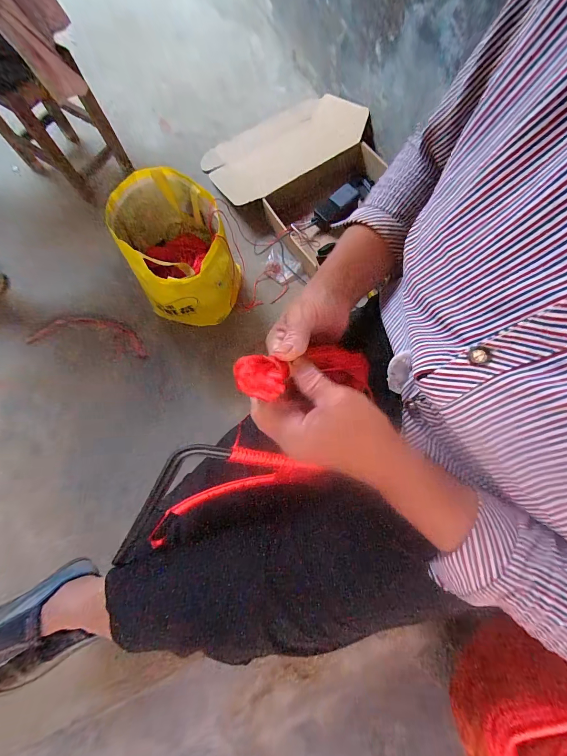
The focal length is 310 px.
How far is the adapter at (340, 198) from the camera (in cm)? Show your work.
Edges: (317, 218), (367, 178)
True size ≈ 17.3 cm
Size in pixels = sqrt((367 - 317)^2 + (218 - 178)^2) = 64 px
Depth = focal length * true size / size in pixels = 310 * 17.3 / 64 = 83.8 cm
